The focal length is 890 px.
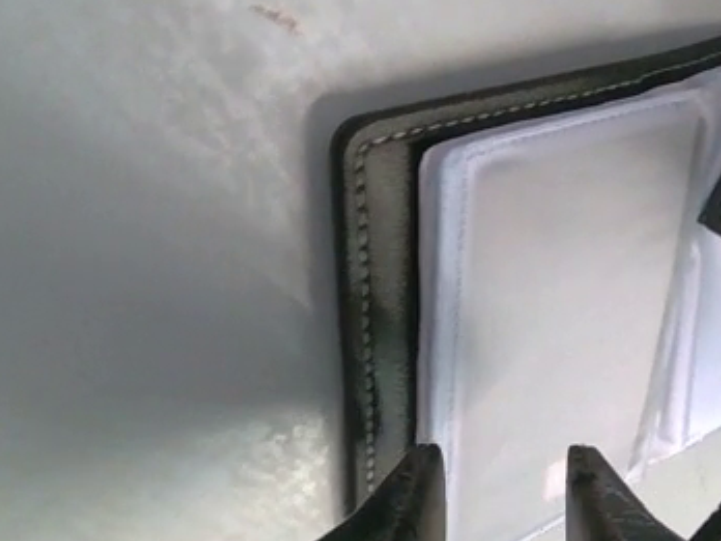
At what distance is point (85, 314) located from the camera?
12.1 centimetres

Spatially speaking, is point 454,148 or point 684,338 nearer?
point 454,148

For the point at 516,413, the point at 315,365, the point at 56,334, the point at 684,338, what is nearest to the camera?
the point at 56,334

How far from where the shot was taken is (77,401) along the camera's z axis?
0.13 metres

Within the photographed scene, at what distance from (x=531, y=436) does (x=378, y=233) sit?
0.06 metres

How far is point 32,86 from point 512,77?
70mm

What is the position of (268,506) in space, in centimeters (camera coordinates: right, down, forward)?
(-1.5, 4.0, 15.3)

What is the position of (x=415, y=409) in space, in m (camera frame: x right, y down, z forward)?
(0.010, 0.024, 0.154)

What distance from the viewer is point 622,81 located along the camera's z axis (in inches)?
5.84

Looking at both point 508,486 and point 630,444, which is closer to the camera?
point 508,486

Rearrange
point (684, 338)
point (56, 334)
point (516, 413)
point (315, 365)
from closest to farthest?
1. point (56, 334)
2. point (315, 365)
3. point (516, 413)
4. point (684, 338)

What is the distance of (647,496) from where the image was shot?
0.737 ft

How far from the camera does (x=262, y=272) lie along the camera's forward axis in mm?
133

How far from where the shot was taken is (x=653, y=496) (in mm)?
227

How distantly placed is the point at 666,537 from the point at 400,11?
7.8cm

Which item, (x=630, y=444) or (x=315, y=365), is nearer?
(x=315, y=365)

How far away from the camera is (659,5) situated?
152mm

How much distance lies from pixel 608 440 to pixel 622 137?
74 mm

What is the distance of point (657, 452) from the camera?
0.21m

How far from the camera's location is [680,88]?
0.16 meters

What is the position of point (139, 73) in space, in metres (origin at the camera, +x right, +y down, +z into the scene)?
(-0.025, -0.023, 0.112)

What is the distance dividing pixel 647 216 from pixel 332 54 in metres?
0.07

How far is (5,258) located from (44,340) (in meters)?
0.01
